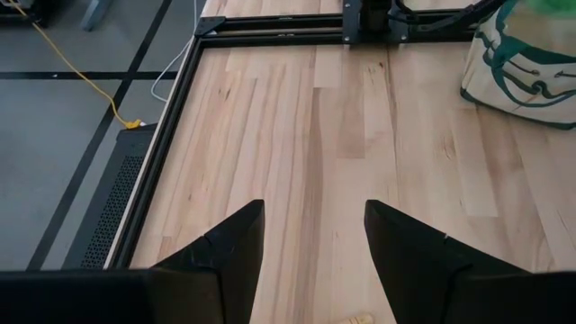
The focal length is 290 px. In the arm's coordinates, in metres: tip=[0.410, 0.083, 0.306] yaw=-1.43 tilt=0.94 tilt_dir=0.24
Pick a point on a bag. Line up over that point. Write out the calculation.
Bag: at (518, 80)
Where the gripper would land: (332, 313)
Gap right in the image ≈ 0.273 m
Gap up in the image ≈ 0.263 m
Image right, in the arm's axes = (cos(yaw), sin(yaw)) = (cos(-1.43), sin(-1.43)) = (0.140, -0.990)
Image up, in the arm's axes = (-sin(yaw), cos(yaw)) = (0.990, 0.140)
Move = gap right × image right + gap up × image up = 0.273 × (0.140, -0.990) + 0.263 × (0.990, 0.140) = (0.299, -0.233) m
Target = tip + move = (0.410, 0.083) + (0.299, -0.233) = (0.709, -0.150) m
Distance to move = √(0.299² + (-0.233)²) = 0.379 m
Lined up to begin with (within 0.02 m)? 0.379 ≥ 0.02, so no
